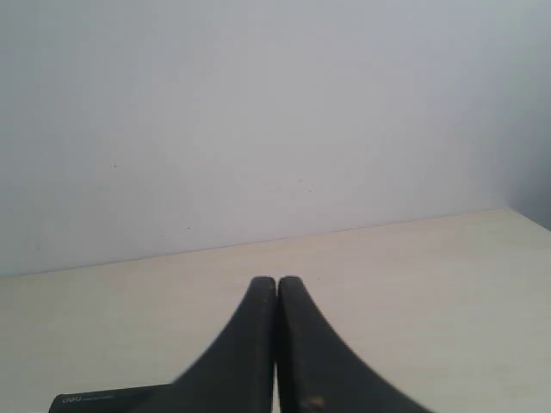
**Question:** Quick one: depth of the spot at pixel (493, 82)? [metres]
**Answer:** The spot at pixel (493, 82) lies at roughly 0.603 metres from the camera.

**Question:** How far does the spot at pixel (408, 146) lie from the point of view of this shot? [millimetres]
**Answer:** Looking through the camera, the spot at pixel (408, 146) is about 634 millimetres away.

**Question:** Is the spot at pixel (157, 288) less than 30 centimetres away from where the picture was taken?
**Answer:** No.

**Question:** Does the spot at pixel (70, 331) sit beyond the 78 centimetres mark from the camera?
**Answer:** No.

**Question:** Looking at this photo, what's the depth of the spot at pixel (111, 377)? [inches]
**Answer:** In camera coordinates, the spot at pixel (111, 377) has a depth of 17.4 inches.

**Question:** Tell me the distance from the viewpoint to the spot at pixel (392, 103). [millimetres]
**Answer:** The z-distance from the camera to the spot at pixel (392, 103) is 604 millimetres.

